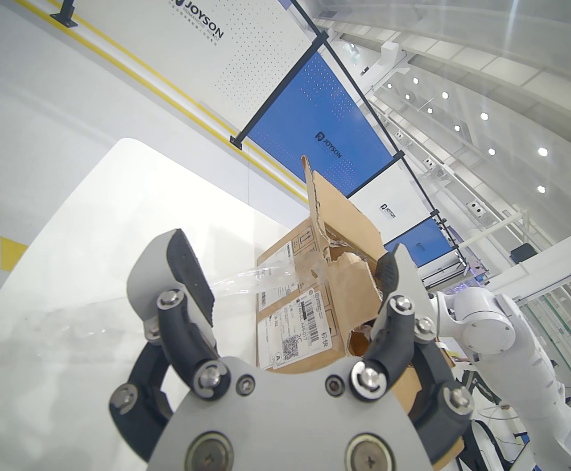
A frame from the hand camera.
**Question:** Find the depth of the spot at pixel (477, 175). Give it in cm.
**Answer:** About 586.2 cm.

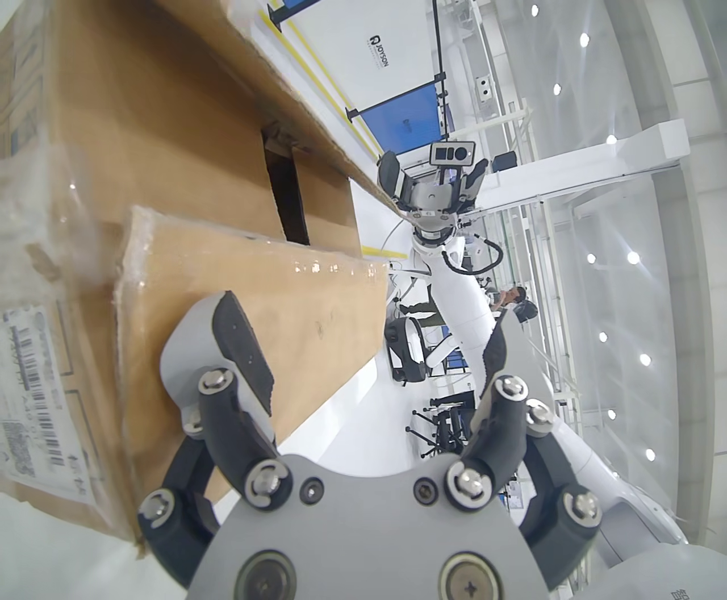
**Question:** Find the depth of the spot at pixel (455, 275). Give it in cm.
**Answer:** About 47.8 cm.

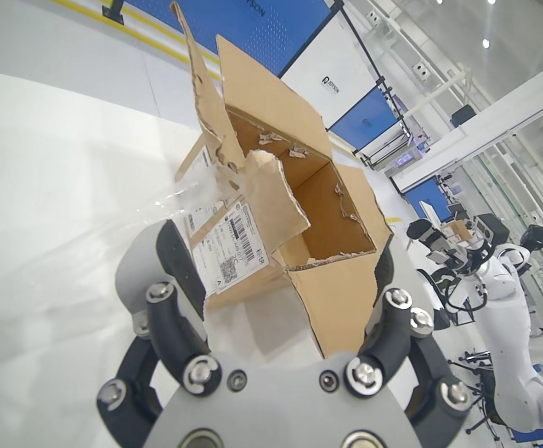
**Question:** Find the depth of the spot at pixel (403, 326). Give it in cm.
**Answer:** About 7.3 cm.

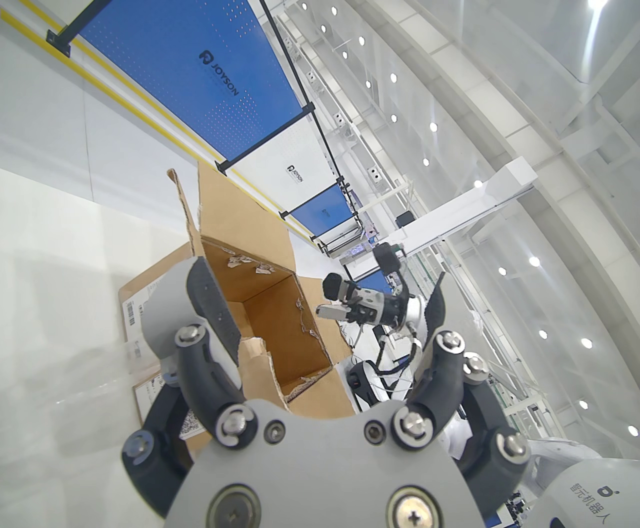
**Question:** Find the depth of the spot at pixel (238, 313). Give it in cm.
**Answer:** About 56.6 cm.

